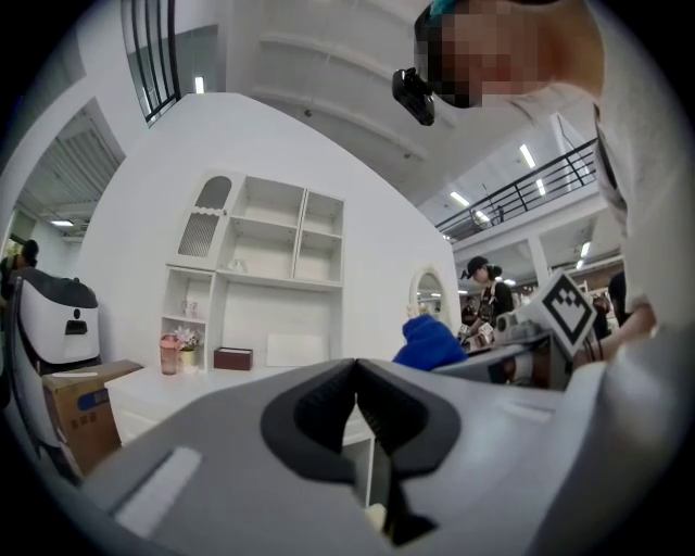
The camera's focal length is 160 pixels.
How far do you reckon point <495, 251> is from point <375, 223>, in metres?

They're about 3.487 metres apart.

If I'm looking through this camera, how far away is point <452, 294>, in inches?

Somewhere near 71.1 inches.

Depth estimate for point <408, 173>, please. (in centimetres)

I'd say 467.3 centimetres.

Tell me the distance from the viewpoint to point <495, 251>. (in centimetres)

303.5 centimetres, roughly.

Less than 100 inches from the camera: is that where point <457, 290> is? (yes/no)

yes

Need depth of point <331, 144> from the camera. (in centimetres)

152.8 centimetres or so.

